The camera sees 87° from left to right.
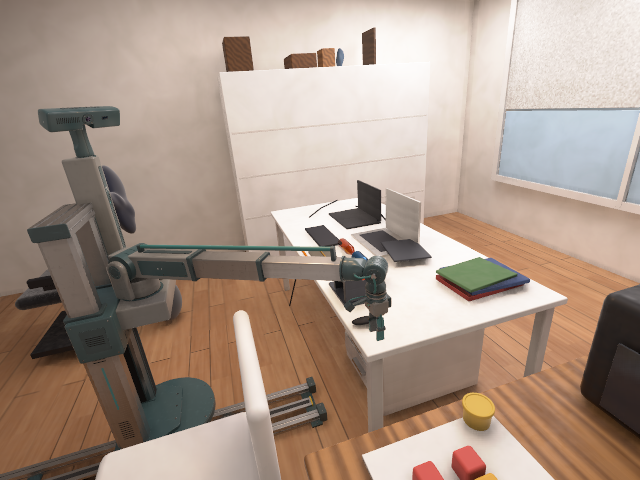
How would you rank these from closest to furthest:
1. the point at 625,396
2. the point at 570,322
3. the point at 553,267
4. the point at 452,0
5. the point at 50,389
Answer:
1. the point at 625,396
2. the point at 50,389
3. the point at 570,322
4. the point at 553,267
5. the point at 452,0

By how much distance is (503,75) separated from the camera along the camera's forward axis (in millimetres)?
3537

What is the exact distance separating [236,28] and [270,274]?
3.058 m

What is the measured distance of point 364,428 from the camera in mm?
1728

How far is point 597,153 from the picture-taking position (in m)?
2.833

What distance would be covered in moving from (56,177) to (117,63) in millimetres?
1204

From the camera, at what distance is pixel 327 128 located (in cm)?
325.2

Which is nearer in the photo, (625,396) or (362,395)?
(625,396)

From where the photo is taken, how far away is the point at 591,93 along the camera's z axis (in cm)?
279.0

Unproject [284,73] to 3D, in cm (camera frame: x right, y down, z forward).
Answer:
(-31.1, -146.0, 297.5)

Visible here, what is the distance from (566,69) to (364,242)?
2559 mm

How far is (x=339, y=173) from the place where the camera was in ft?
11.297

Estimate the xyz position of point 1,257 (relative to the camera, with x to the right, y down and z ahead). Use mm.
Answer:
(-3071, 169, 3271)

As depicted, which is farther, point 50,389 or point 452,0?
point 452,0

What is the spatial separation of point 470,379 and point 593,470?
121.4 cm

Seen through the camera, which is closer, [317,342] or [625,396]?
[625,396]

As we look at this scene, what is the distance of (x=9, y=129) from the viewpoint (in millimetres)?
2966

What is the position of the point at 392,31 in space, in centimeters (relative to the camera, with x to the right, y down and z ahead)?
(78.6, -226.1, 367.7)

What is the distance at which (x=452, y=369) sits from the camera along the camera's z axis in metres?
1.824

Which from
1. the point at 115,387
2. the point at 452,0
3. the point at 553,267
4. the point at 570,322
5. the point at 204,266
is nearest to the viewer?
the point at 204,266

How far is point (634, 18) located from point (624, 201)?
52.02 inches

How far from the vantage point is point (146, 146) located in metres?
3.330

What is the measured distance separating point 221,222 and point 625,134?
3713 millimetres
